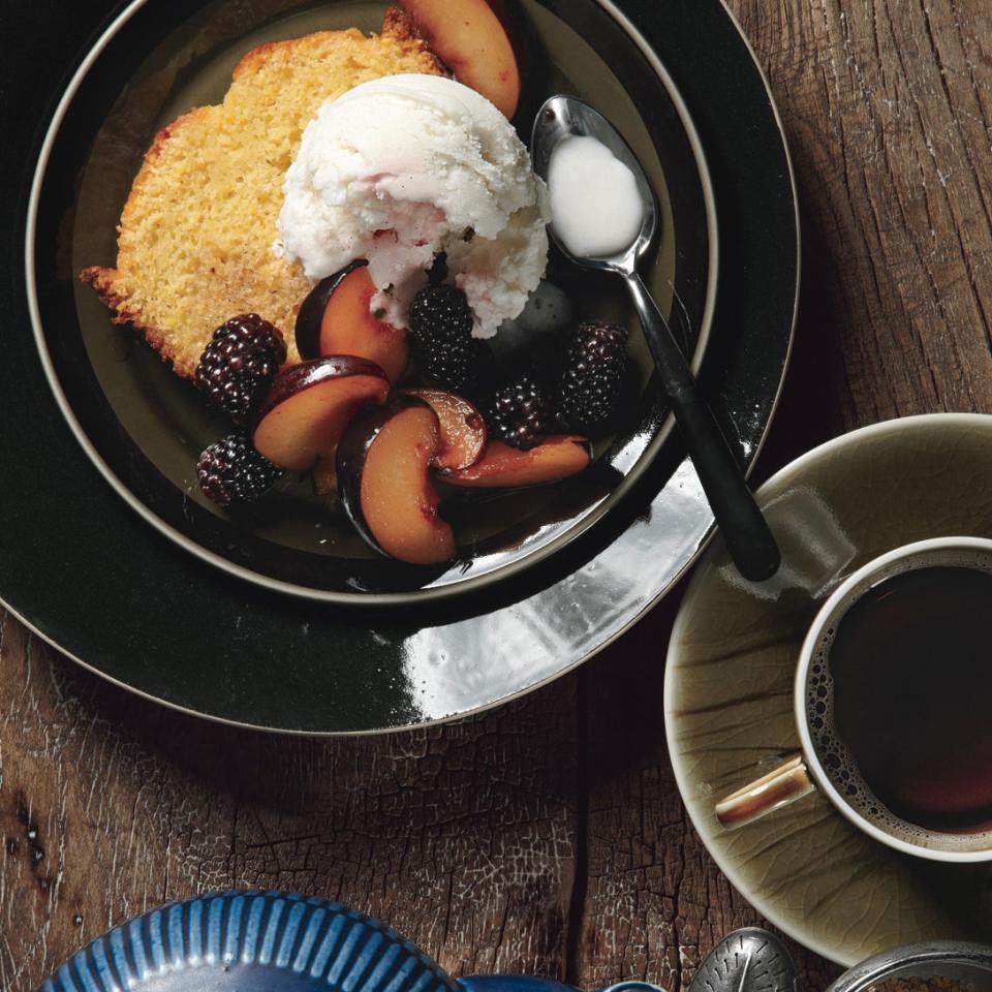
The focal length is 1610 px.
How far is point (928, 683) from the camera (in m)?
0.41
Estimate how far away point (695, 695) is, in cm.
40.6
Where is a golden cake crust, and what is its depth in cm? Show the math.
Location: (236, 193)
Edge pixels: (140, 330), (391, 10)
Size in pixels = √((391 − 140)² + (330 − 10)²) = 407 px
True size ≈ 11.1 cm
Distance from the camera = focal length × true size / size in pixels = 1610 × 11.1 / 407 = 43.9 cm
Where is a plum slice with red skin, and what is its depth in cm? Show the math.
Location: (396, 482)
Edge pixels: (381, 409), (412, 562)
Size in pixels = √((412 − 381)² + (562 − 409)²) = 156 px
True size ≈ 4.1 cm
Distance from the camera = focal length × true size / size in pixels = 1610 × 4.1 / 156 = 42.3 cm
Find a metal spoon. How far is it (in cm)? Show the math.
Location: (662, 347)
Edge pixels: (559, 95), (762, 579)
Size in pixels = √((762 − 559)² + (579 − 95)²) = 525 px
True size ≈ 13.3 cm
Distance from the camera = focal length × true size / size in pixels = 1610 × 13.3 / 525 = 40.8 cm
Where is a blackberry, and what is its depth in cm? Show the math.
Location: (593, 377)
Edge pixels: (584, 432), (603, 323)
Size in pixels = √((603 − 584)² + (432 − 323)²) = 111 px
True size ≈ 2.9 cm
Distance from the camera = focal length × true size / size in pixels = 1610 × 2.9 / 111 = 42.1 cm
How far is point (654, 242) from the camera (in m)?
0.43
